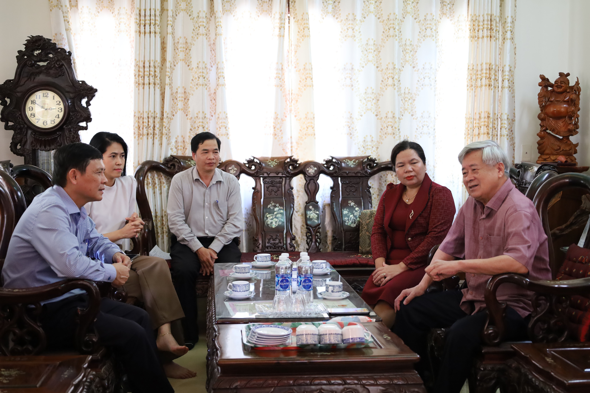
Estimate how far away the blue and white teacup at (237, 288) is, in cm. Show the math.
Opposite edges: (227, 287), (249, 287)
Actual size across the view ≈ 9.9 cm
Size in pixels = 249 - 227 = 22 px
Focal length ≈ 480 px
Depth = focal length × actual size / size in pixels = 480 × 9.9 / 22 = 216.0 cm
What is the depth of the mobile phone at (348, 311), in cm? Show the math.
Opposite edges: (328, 311), (368, 311)
Actual size across the view ≈ 16.8 cm
Size in pixels = 368 - 328 = 40 px
Depth = focal length × actual size / size in pixels = 480 × 16.8 / 40 = 201.6 cm
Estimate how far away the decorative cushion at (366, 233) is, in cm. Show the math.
Opposite edges: (368, 209), (363, 254)
Actual size across the view ≈ 36.1 cm
Size in pixels = √((368 - 363)² + (254 - 209)²) = 45 px
Depth = focal length × actual size / size in pixels = 480 × 36.1 / 45 = 385.1 cm
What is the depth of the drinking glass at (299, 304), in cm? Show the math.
Opposite edges: (298, 294), (298, 313)
Actual size across the view ≈ 7.7 cm
Size in pixels = 313 - 294 = 19 px
Depth = focal length × actual size / size in pixels = 480 × 7.7 / 19 = 194.5 cm
